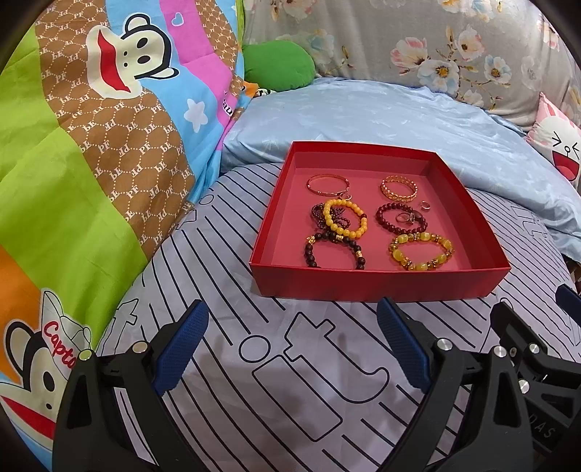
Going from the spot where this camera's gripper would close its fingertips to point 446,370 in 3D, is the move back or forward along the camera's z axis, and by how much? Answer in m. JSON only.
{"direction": "back", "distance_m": 0.082}

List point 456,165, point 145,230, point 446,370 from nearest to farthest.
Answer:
1. point 446,370
2. point 145,230
3. point 456,165

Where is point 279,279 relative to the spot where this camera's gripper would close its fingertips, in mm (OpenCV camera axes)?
(-8, -1, 44)

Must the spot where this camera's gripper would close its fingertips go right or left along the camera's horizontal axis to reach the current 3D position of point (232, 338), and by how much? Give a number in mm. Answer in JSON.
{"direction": "left", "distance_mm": 49}

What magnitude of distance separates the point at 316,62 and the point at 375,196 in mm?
938

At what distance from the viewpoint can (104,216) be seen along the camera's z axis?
198mm

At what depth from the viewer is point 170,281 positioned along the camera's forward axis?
216mm

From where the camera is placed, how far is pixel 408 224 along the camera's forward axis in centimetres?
25.1

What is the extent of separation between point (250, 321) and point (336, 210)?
0.543 ft

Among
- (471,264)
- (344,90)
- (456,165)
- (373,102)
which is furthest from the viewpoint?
(344,90)

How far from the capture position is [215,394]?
137mm

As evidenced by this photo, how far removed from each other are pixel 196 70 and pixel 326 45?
0.764 metres

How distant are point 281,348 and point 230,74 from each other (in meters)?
0.550

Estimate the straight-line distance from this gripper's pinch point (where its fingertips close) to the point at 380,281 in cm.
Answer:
7.4

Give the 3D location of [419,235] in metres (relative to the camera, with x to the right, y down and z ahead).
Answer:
(0.148, -0.001, 0.226)

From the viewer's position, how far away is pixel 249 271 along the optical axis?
224 mm

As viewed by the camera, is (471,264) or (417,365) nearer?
(417,365)

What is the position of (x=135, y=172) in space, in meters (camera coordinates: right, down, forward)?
(-0.201, -0.082, 0.231)

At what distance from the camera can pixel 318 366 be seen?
15.1 centimetres

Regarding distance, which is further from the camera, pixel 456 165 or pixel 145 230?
pixel 456 165

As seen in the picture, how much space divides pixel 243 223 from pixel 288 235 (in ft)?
0.207

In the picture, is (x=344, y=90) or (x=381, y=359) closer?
(x=381, y=359)

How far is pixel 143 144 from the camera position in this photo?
0.780 feet

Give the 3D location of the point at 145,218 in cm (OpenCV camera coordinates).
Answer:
(-18.1, -2.2, 23.6)

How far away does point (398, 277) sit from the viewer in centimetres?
15.2

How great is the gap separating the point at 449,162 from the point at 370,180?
0.523ft

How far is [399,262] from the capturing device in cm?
21.2
